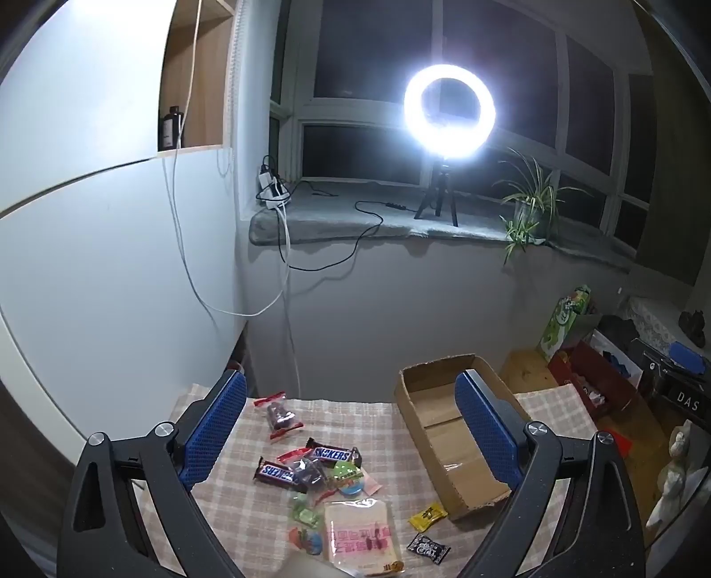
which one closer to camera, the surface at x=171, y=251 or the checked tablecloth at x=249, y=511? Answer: The checked tablecloth at x=249, y=511
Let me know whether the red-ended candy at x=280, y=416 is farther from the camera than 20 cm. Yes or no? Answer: Yes
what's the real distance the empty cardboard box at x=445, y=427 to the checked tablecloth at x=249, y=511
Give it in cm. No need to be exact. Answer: ~32 cm
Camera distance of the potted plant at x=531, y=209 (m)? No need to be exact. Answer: ~0.63 m
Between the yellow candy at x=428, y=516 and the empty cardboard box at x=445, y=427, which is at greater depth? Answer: The empty cardboard box
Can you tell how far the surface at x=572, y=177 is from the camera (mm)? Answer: ~1248 mm
